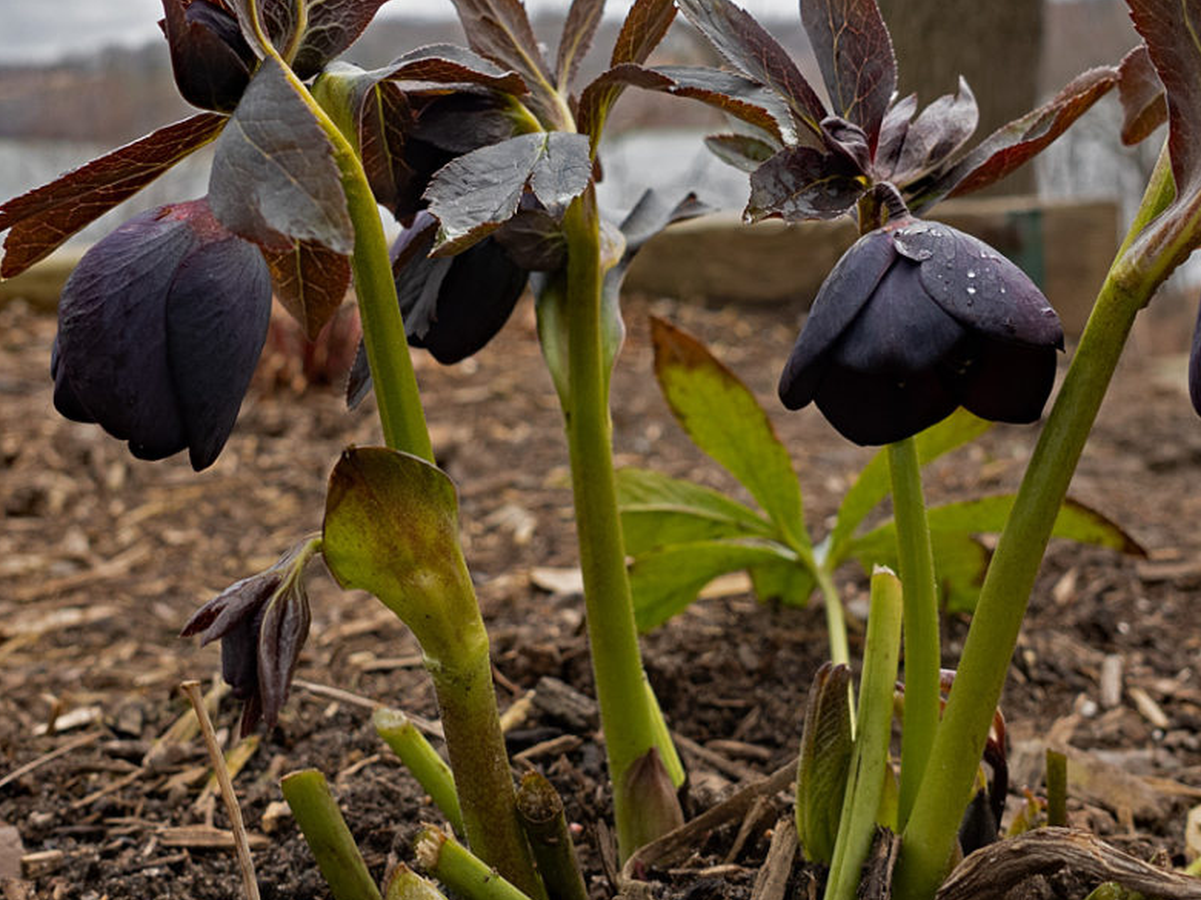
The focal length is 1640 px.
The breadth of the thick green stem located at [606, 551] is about 8 mm.
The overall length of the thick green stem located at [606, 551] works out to 124 mm.
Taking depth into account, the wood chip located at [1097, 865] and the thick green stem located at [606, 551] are 105 mm apart.
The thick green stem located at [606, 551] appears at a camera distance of 315 mm.
